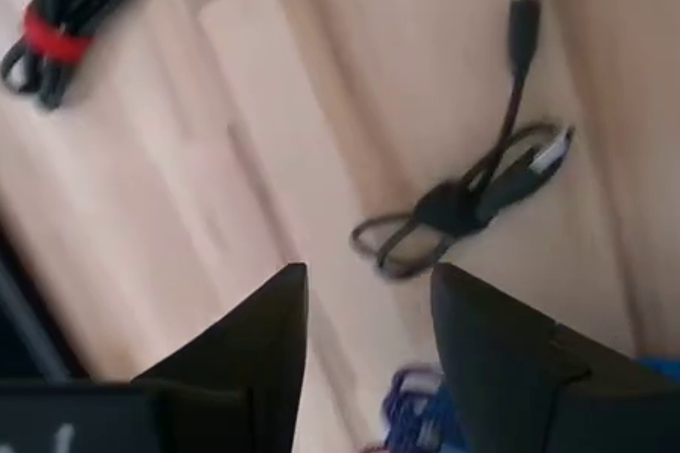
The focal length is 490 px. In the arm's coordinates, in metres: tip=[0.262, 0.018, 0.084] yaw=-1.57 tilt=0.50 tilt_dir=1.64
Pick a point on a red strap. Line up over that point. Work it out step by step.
Red strap: pixel (56, 46)
Going straight down, the gripper lands at: (470, 177)
Gap right in the picture ≈ -0.196 m
Gap up in the picture ≈ 0.043 m
Picture right, in the arm's axes = (cos(yaw), sin(yaw)) = (cos(-1.57), sin(-1.57)) = (0.001, -1.000)
Picture up, in the arm's axes = (-sin(yaw), cos(yaw)) = (1.000, 0.001)
Move = gap right × picture right + gap up × picture up = -0.196 × (0.001, -1.000) + 0.043 × (1.000, 0.001) = (0.043, 0.196) m
Target = tip + move = (0.262, 0.018) + (0.043, 0.196) = (0.305, 0.214) m
Length of the move = √(0.043² + 0.196²) = 0.201 m
Lined up to begin with (within 0.02 m)? 0.201 ≥ 0.02, so no
